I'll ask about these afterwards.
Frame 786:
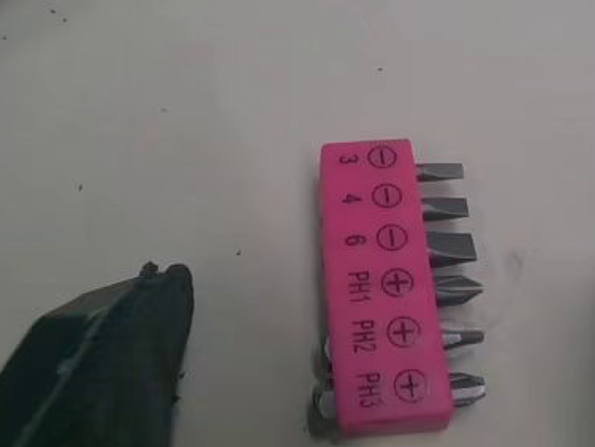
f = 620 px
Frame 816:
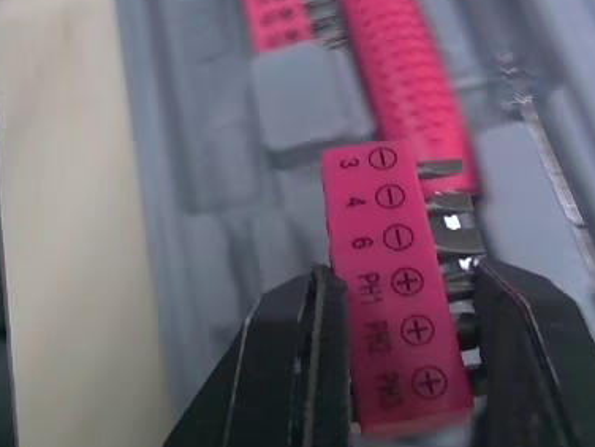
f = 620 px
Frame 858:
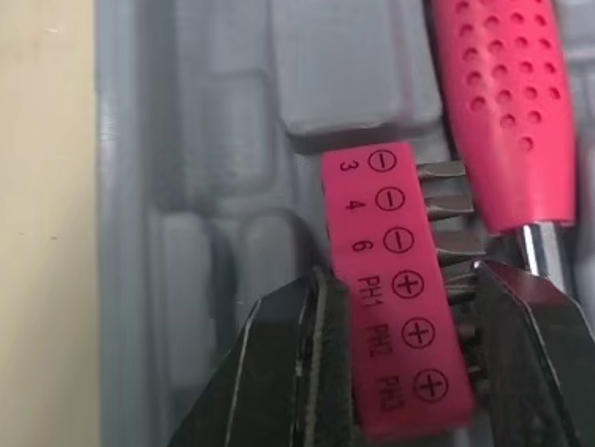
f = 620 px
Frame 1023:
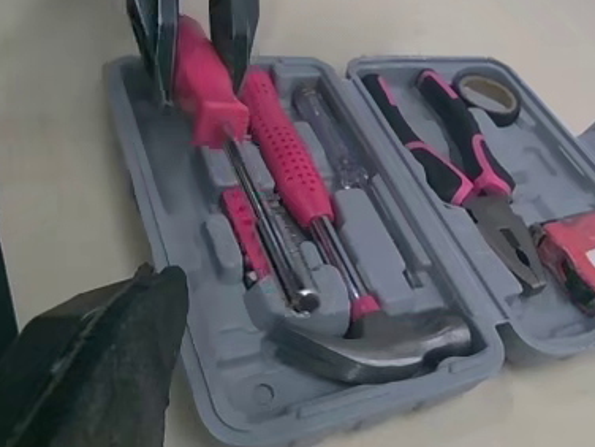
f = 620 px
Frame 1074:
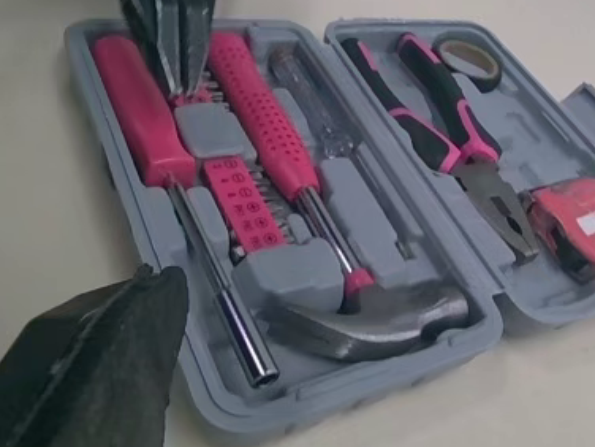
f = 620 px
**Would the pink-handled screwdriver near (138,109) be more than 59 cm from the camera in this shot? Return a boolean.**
False

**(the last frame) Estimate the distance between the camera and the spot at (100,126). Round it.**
Roughly 25 cm from the viewpoint.

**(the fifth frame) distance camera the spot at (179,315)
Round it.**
It's roughly 10 cm from the lens.

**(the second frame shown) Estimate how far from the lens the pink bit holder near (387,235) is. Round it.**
Roughly 10 cm.

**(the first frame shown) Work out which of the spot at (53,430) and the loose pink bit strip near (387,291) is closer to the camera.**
The spot at (53,430) is nearer.

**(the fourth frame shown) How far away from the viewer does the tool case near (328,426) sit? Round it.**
Around 21 cm.

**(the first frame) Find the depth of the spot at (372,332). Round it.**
Looks like 9 cm.

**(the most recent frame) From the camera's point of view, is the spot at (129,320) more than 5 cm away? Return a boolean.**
True

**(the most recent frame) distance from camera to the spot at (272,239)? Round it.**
It's about 24 cm away.

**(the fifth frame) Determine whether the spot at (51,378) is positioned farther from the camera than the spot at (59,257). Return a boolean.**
False

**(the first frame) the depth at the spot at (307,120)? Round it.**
Close to 12 cm.

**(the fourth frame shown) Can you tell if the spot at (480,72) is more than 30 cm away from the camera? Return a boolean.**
True

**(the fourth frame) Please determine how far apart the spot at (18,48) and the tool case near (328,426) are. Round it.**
About 24 cm, straight-line.

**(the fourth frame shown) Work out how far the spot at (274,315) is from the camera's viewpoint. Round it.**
It's roughly 24 cm from the lens.

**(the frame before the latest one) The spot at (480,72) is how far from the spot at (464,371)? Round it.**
Close to 23 cm.

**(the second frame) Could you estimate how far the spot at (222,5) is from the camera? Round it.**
Estimated at 20 cm.

